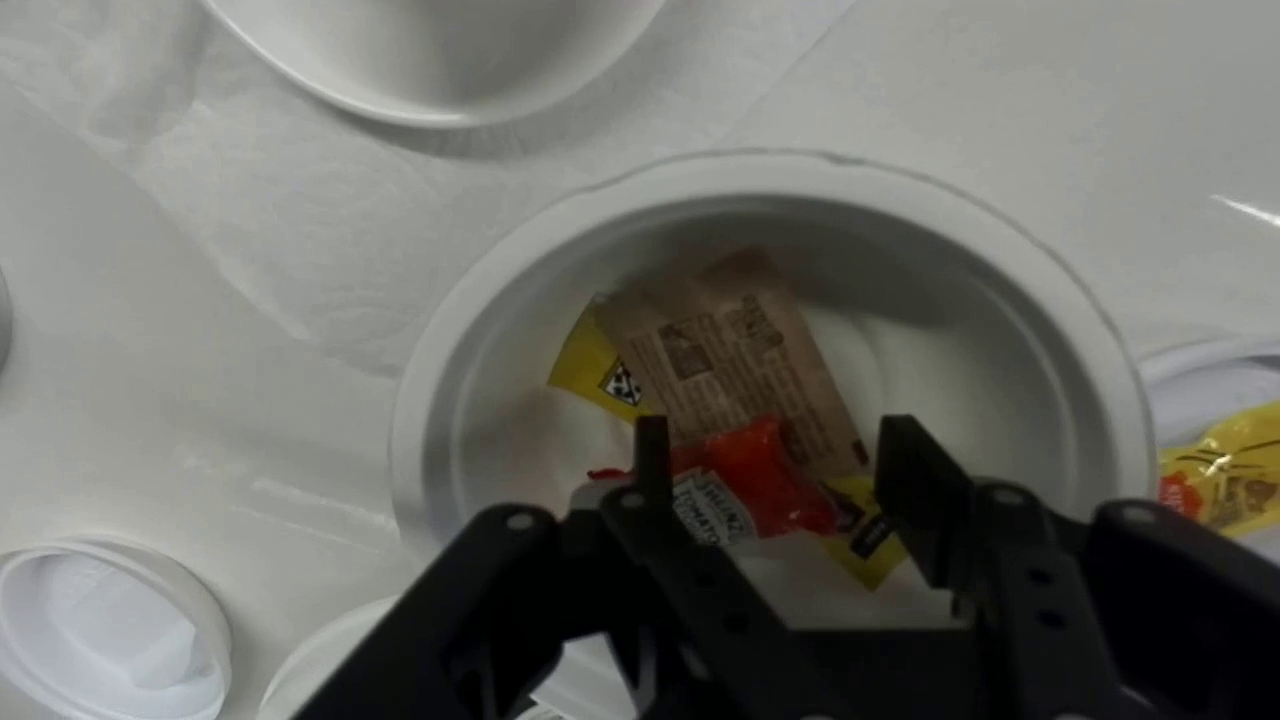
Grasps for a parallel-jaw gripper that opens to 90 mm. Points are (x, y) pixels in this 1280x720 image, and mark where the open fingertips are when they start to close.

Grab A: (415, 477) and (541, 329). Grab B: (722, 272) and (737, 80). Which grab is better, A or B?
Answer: B

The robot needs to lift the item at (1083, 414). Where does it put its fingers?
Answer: [[703, 97], [719, 255]]

